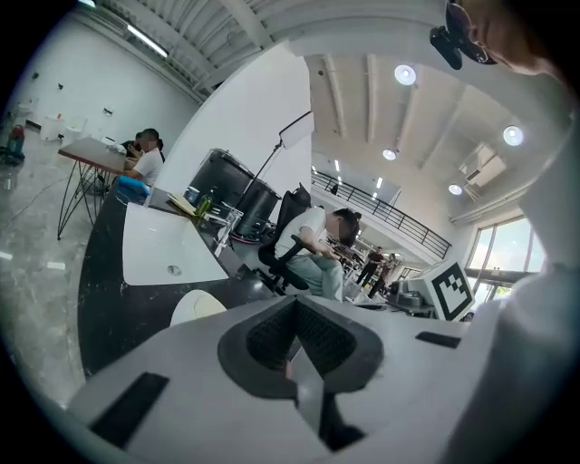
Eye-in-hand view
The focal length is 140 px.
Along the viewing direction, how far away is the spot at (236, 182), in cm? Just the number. 152.6
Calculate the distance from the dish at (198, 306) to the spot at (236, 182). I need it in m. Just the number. 1.592
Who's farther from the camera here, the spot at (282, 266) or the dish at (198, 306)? spot at (282, 266)
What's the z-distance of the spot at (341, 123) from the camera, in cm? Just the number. 522.5
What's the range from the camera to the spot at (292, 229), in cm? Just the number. 117.9
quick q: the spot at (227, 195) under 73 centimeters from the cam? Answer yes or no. no
